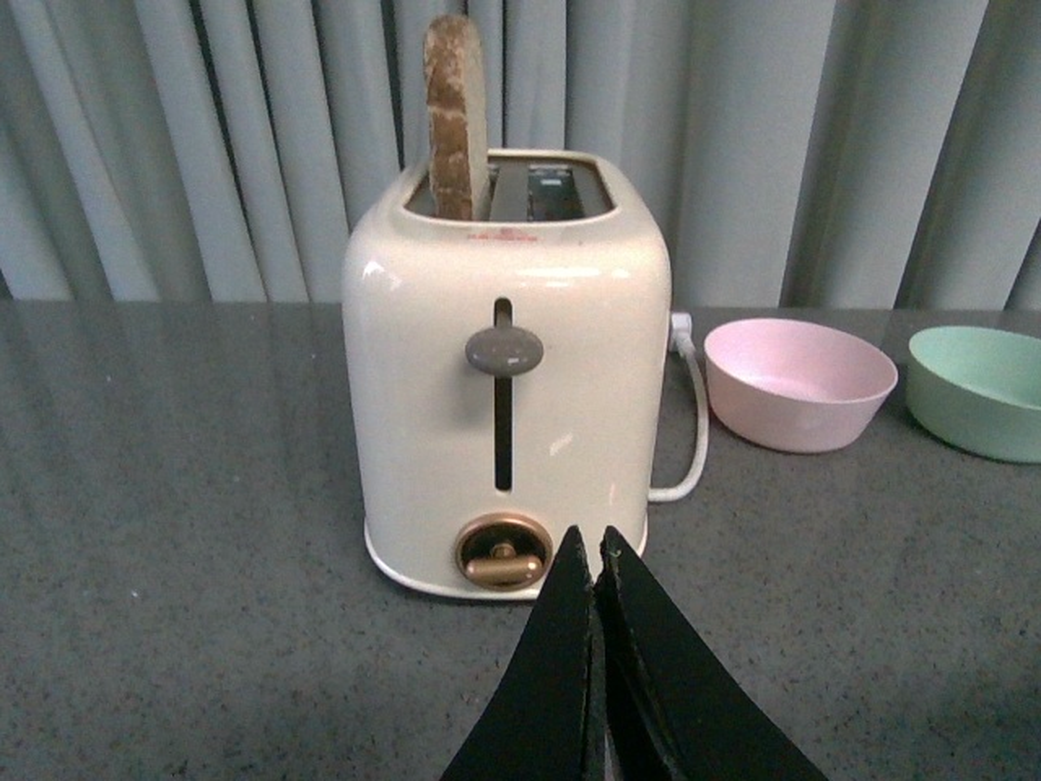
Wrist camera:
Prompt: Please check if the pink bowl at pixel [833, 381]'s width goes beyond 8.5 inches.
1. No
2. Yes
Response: 1

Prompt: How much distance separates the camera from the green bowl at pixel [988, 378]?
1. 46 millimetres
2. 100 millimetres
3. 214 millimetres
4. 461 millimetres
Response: 4

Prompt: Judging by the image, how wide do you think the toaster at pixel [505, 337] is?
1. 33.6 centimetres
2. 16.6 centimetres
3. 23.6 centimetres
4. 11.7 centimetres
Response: 4

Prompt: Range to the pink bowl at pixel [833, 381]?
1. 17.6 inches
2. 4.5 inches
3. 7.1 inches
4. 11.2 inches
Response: 1

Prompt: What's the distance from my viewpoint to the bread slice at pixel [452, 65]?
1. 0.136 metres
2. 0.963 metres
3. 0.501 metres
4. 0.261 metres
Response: 4

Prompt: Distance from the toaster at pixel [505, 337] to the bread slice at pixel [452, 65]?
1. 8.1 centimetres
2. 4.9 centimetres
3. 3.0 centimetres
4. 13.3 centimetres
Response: 4

